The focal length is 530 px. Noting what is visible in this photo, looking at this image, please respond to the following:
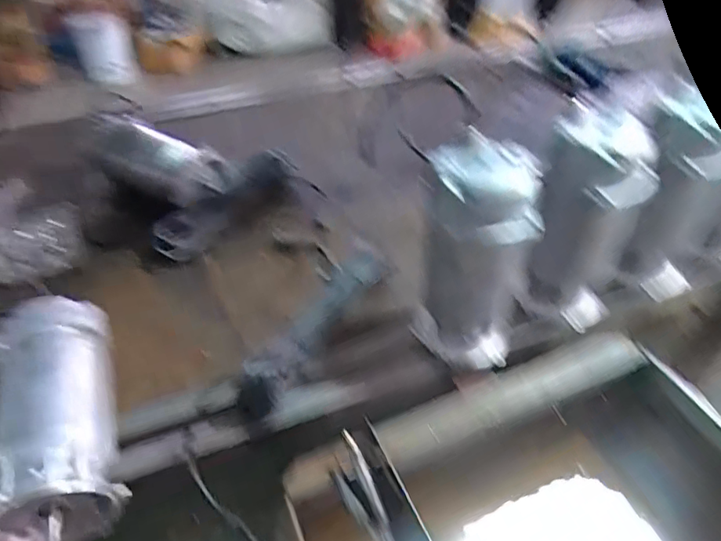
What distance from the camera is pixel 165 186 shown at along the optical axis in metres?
1.051

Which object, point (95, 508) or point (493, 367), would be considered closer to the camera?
point (95, 508)

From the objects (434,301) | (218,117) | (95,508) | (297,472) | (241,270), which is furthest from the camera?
(218,117)

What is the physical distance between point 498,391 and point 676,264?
16.69 inches

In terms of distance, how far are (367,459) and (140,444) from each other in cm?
29.3

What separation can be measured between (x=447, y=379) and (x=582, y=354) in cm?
20.2

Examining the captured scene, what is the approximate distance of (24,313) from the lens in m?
0.707

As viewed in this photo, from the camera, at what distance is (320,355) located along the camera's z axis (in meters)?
0.786

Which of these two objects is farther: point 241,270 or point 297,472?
point 241,270

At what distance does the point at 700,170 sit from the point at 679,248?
20.9 centimetres

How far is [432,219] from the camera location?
676 millimetres

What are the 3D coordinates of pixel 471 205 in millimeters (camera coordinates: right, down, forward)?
(127, -74, 603)

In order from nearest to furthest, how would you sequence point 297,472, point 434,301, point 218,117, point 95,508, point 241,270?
point 95,508 < point 297,472 < point 434,301 < point 241,270 < point 218,117

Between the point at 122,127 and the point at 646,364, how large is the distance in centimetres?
107.4

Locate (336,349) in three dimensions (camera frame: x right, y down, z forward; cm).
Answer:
(-3.6, 11.8, 79.2)

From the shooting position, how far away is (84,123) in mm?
1257

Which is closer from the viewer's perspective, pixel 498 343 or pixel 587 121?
pixel 587 121

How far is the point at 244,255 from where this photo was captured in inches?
38.02

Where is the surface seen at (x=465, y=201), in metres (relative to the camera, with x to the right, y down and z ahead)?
(0.119, -0.079, 0.601)

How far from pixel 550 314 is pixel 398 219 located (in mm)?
314

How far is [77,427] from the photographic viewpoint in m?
0.575

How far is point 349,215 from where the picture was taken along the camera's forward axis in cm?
97.7

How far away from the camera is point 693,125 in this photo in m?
0.710
